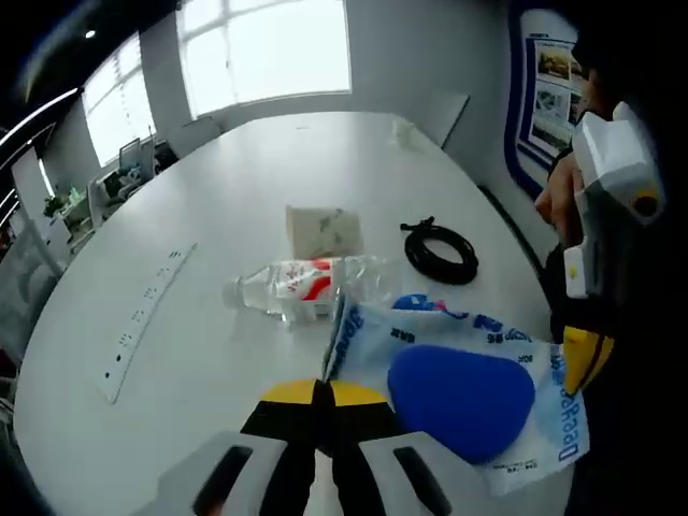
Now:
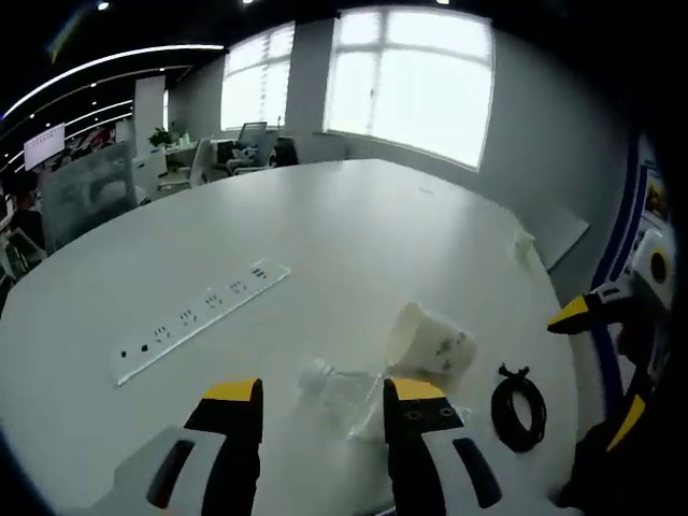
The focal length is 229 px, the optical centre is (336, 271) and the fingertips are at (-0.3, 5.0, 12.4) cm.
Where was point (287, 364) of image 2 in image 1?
[217, 301]
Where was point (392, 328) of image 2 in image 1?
[287, 235]
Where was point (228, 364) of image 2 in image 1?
[179, 332]
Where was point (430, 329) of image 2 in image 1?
[303, 215]
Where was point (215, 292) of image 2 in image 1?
[148, 286]
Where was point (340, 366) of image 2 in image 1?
[247, 274]
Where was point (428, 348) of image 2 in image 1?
[310, 229]
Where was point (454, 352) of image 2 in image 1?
[336, 224]
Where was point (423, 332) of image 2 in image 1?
[297, 220]
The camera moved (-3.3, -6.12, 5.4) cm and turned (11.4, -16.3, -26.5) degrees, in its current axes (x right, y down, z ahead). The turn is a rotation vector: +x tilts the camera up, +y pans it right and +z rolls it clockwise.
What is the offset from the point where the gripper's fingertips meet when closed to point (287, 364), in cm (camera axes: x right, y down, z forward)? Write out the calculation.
Match in image 1: (217, 301)
Lens distortion: too large to triangulate
Depth by eye ≈ 21.9 cm
Right of the camera ≈ -5.0 cm
Down from the camera ≈ 9.7 cm
Offset = (right, down, depth) − fingertips = (-5.0, 9.7, 21.9) − (-0.3, 5.0, 12.4) = (-4.7, 4.7, 9.5) cm
Between the fingers? no
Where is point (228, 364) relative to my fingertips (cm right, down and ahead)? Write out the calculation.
Match in image 1: (179, 332)
Lens distortion: too large to triangulate
Depth by eye ≈ 20.9 cm
Right of the camera ≈ -11.4 cm
Down from the camera ≈ 9.9 cm
Offset = (right, down, depth) − fingertips = (-11.4, 9.9, 20.9) − (-0.3, 5.0, 12.4) = (-11.1, 4.9, 8.5) cm
Between the fingers? no
